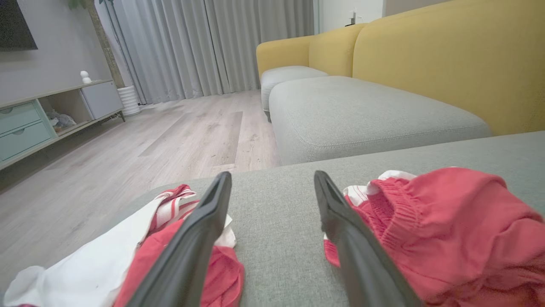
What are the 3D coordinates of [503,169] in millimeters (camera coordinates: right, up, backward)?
(326, -11, -276)

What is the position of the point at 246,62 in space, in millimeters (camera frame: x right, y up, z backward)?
(-420, 1616, -3334)

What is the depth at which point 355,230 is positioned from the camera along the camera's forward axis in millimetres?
71

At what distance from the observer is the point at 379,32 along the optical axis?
43.50 inches

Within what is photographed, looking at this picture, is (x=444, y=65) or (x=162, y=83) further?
(x=162, y=83)

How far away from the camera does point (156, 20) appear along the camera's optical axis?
296.2 centimetres

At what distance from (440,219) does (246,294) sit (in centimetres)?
16.3

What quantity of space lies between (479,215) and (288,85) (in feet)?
3.892

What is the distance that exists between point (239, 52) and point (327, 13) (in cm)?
140.1

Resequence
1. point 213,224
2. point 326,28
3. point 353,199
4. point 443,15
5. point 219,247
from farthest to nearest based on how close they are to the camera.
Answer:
point 326,28, point 443,15, point 353,199, point 219,247, point 213,224

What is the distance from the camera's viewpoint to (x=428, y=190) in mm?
176

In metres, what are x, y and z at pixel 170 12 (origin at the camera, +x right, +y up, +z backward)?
(-1.489, 2.186, -2.940)

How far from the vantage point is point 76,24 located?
2244mm

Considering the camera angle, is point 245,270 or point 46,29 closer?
point 245,270

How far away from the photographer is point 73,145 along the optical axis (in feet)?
6.287

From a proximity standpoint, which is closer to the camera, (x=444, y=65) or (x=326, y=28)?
(x=444, y=65)

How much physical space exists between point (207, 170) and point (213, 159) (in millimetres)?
141

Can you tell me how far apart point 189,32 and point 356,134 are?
3476mm

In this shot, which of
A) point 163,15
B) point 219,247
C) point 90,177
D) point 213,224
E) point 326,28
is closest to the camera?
point 213,224

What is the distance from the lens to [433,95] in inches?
31.08

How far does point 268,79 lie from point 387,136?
4.898 ft

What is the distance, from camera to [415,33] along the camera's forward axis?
2.788 ft

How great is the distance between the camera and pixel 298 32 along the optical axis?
10.530ft
